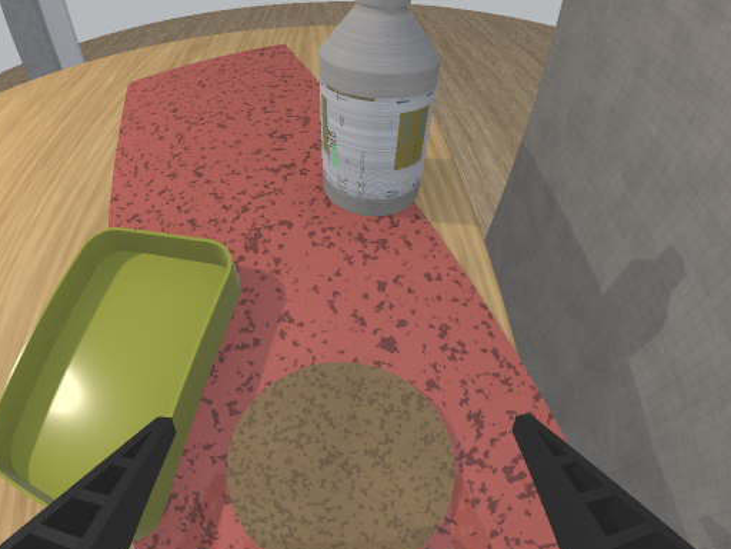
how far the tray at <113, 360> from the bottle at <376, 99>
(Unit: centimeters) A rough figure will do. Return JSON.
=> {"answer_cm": 20}
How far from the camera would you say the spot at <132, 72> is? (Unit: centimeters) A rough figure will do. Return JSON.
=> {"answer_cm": 42}
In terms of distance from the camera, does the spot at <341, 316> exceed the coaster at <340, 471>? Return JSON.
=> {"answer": true}
